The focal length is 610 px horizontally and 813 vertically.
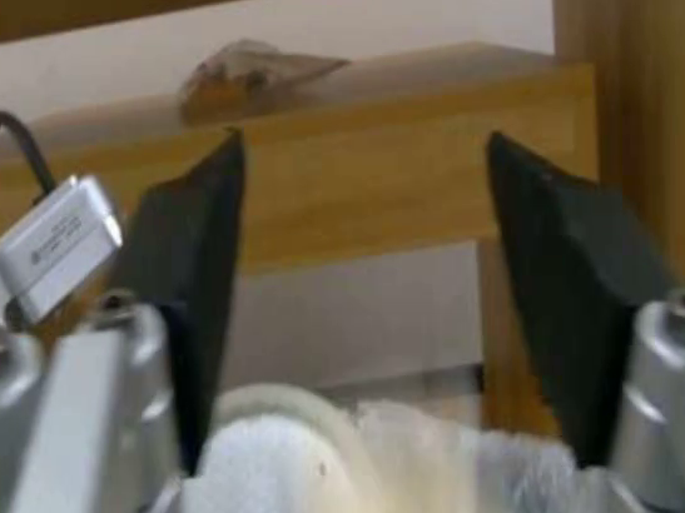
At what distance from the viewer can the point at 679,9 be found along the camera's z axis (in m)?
0.454

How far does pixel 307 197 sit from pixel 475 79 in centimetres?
15.2

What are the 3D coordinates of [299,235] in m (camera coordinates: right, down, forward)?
(-0.036, -0.013, 0.498)

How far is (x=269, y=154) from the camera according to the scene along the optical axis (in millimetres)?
485

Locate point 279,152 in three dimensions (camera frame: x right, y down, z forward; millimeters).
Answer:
(-51, -63, 486)

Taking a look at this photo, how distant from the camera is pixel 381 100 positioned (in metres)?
0.482

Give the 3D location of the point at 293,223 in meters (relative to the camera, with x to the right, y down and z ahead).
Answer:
(-0.041, -0.020, 0.496)

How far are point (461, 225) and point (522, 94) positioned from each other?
9.1cm

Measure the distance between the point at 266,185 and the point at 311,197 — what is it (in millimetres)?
37

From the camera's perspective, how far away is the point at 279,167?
48.8 cm

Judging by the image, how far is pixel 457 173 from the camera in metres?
0.491

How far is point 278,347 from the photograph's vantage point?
1.092 metres

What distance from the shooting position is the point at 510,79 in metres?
0.479

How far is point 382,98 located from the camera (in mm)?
487

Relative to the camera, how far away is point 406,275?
3.672 ft
